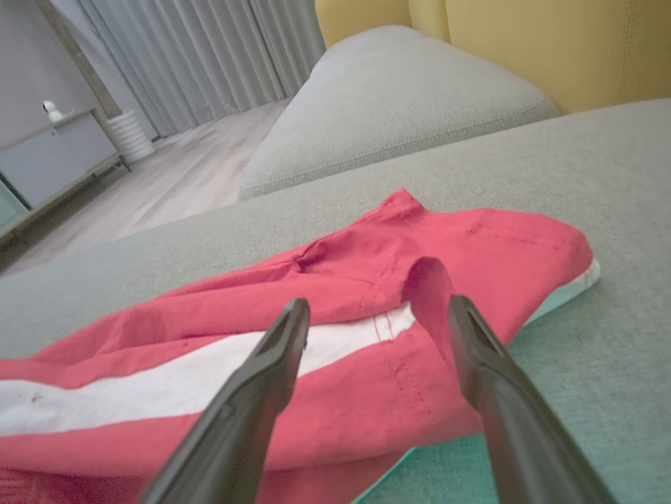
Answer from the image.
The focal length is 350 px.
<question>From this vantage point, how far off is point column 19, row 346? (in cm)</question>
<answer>29.2</answer>
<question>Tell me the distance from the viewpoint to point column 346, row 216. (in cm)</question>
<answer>28.1</answer>
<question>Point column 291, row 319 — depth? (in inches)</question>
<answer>3.8</answer>
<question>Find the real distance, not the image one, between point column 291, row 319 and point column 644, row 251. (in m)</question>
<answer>0.184</answer>
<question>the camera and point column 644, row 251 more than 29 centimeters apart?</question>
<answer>no</answer>
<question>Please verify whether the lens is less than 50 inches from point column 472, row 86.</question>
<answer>yes</answer>
